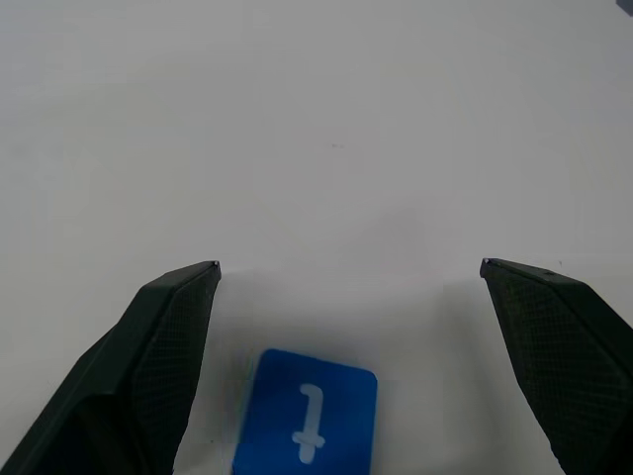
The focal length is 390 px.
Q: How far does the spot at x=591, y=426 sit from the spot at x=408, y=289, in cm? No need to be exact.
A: 6 centimetres
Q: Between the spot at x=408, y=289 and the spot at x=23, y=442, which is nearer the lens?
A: The spot at x=23, y=442
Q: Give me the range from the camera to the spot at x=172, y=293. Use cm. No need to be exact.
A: 7 centimetres
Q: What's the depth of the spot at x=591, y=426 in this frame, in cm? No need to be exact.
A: 6 centimetres
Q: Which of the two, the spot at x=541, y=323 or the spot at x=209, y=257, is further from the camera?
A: The spot at x=209, y=257
